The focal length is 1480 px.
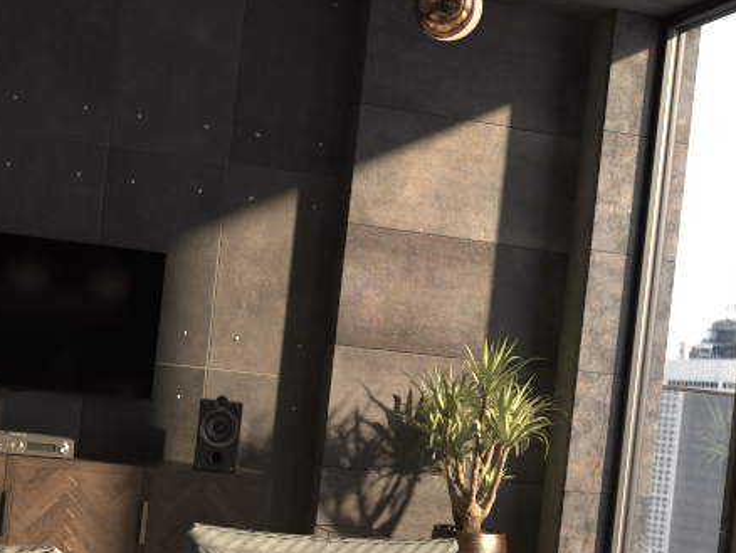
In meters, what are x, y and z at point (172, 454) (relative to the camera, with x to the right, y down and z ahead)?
(-0.96, 0.88, 7.28)

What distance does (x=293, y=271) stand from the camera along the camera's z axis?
294 inches

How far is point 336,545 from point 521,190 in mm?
5009

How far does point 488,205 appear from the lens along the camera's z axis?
24.8 feet

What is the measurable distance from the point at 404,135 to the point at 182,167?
1105 mm

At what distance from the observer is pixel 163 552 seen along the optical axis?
673 centimetres

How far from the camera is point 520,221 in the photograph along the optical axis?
7.62 meters

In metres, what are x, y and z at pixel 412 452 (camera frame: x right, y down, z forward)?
(0.22, 0.86, 7.16)

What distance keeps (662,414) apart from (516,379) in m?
0.72

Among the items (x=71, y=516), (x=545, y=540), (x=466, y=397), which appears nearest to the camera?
(x=71, y=516)

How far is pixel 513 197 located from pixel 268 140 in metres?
1.27

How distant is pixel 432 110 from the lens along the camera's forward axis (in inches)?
296

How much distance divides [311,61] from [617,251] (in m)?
1.80

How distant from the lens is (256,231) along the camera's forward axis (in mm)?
7433

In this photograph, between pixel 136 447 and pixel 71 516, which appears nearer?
pixel 71 516

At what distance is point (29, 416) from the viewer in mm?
7098

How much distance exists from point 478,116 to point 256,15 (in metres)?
1.21

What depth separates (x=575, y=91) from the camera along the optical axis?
7727 millimetres

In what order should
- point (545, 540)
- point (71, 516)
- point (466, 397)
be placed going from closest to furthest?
point (71, 516) → point (466, 397) → point (545, 540)

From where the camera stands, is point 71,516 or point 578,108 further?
point 578,108

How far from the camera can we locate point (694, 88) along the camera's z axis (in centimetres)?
717

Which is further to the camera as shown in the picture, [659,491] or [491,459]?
[491,459]

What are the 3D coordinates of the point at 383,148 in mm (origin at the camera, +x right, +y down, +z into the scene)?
(82, -627, 7430)
